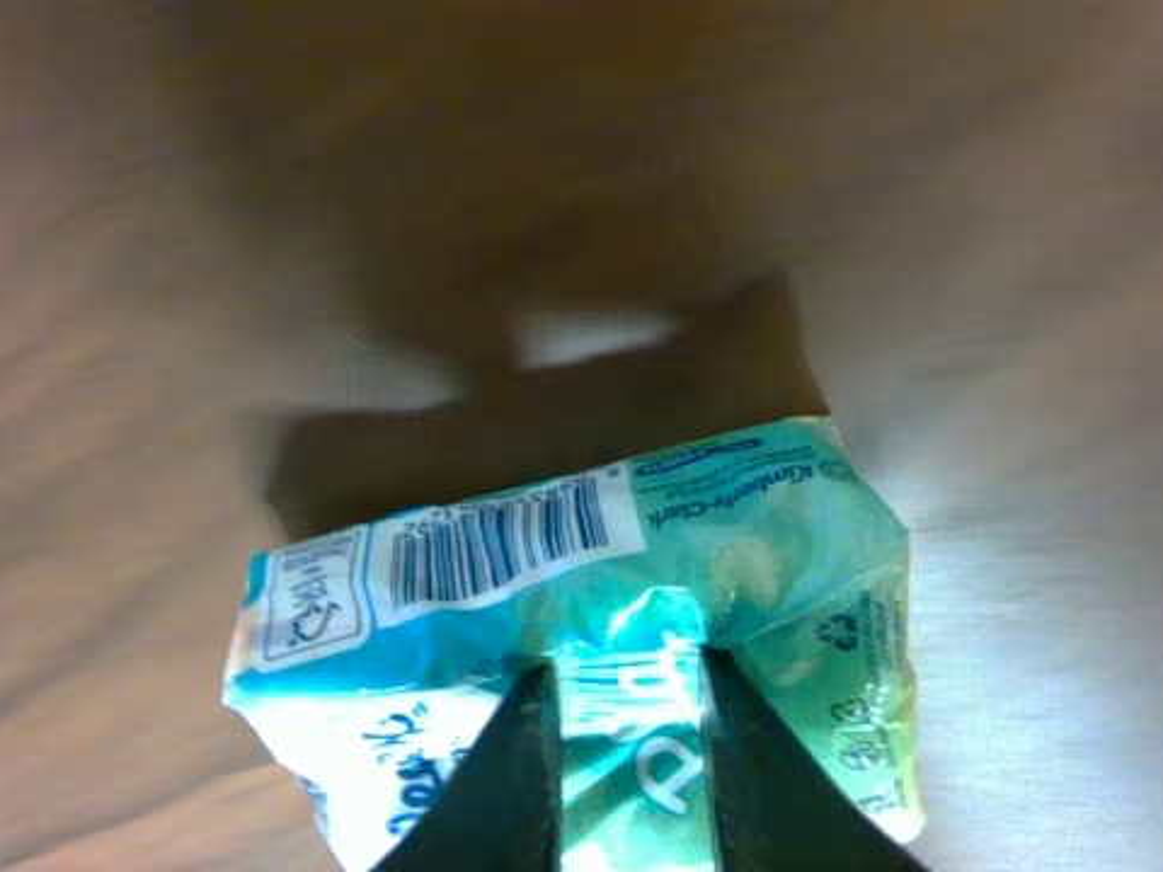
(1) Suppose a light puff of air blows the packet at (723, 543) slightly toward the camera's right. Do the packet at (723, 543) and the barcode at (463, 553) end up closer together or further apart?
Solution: further apart
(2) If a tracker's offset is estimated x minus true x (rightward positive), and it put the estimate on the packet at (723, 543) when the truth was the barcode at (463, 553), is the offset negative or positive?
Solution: positive
